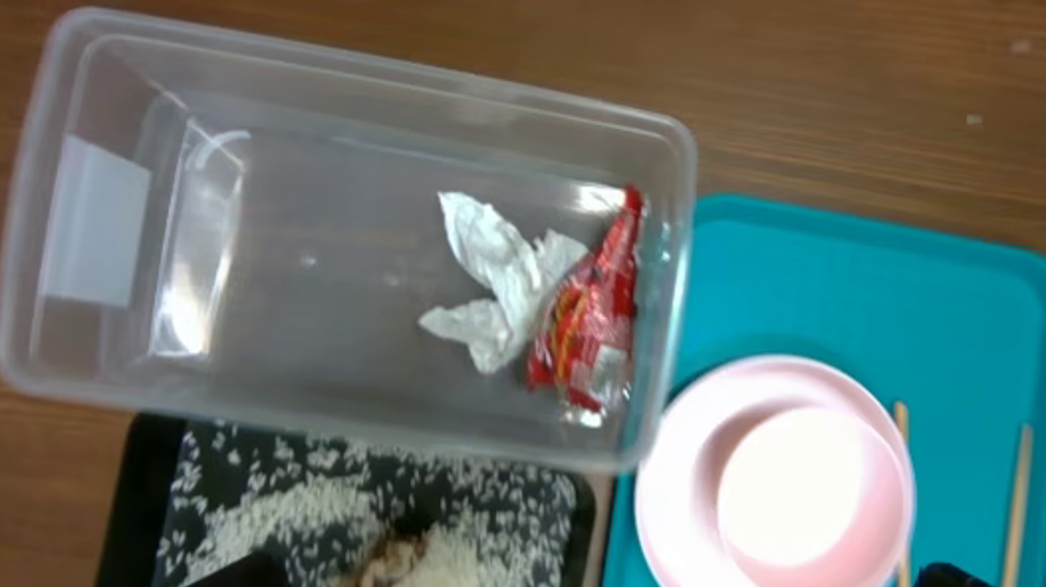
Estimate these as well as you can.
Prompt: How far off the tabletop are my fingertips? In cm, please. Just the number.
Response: 32.7

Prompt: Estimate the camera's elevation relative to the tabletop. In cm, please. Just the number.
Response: 42.2

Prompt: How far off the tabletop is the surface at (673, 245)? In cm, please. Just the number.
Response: 10.1

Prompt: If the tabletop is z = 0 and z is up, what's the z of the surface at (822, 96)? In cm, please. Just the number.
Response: 0.0

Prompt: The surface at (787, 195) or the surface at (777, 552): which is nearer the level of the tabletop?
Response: surface at (787, 195)

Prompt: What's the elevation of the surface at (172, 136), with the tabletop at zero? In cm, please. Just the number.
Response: 1.7

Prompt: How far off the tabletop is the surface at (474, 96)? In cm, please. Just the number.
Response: 10.1

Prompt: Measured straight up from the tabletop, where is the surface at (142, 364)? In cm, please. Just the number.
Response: 1.9

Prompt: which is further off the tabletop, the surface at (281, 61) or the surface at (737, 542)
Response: surface at (281, 61)

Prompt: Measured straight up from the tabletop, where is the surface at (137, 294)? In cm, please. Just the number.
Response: 2.1

